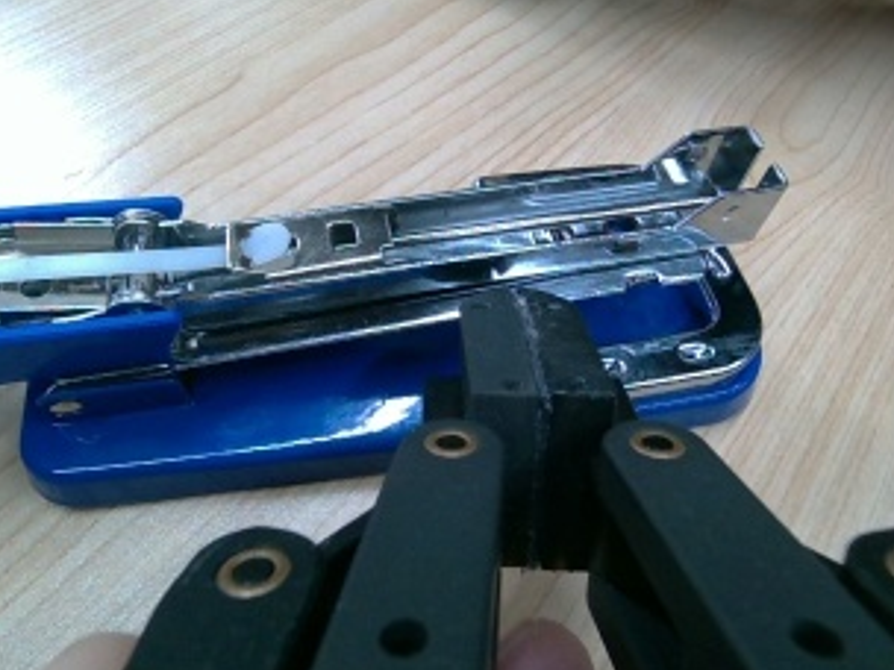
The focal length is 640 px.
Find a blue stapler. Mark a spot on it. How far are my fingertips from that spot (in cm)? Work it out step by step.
Where the fingertips would meet: pixel (504, 377), depth ≈ 11.4 cm
Blue stapler: pixel (222, 351), depth ≈ 10.1 cm
Ahead = object depth − fingertip depth = 10.1 − 11.4 = -1.3 cm
Right of the fingertips ≈ -4.6 cm
Down from the fingertips ≈ -0.5 cm
Straight-line distance = √(ahead² + right² + down²) = √((-1.3)² + (-4.6)² + (-0.5)²) = 4.8 cm
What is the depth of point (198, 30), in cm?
18.5
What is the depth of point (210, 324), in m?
0.098
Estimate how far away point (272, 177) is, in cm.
15.3
